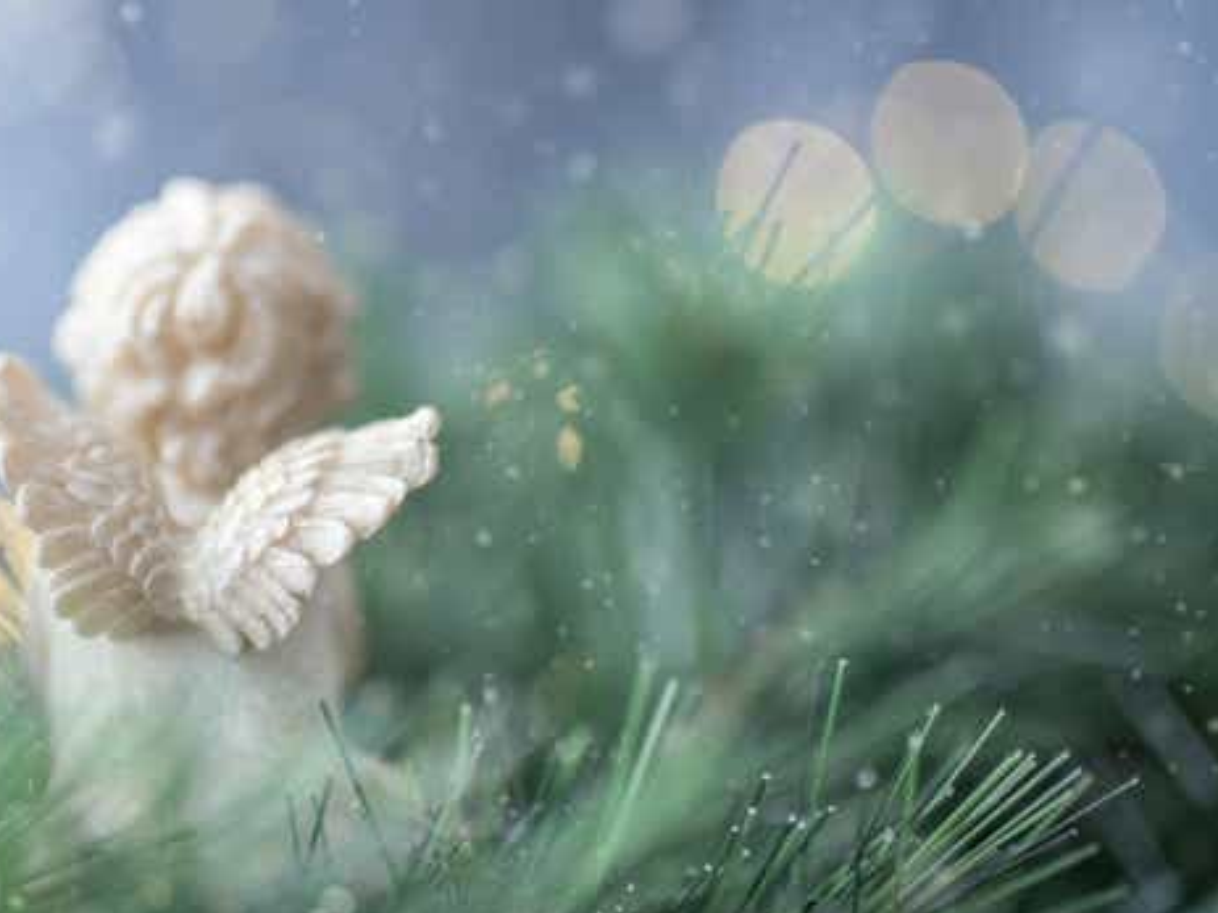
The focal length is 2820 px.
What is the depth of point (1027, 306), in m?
0.28
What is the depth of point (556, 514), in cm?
27.3
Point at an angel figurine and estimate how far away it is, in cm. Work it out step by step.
Location: (201, 511)
Edge pixels: (190, 811), (206, 185)
Size in pixels = √((206 - 190)² + (811 - 185)²) = 626 px
True size ≈ 5.8 cm
Distance = focal length · true size / size in pixels = 2820 · 5.8 / 626 = 26.1 cm
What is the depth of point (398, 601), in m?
0.28
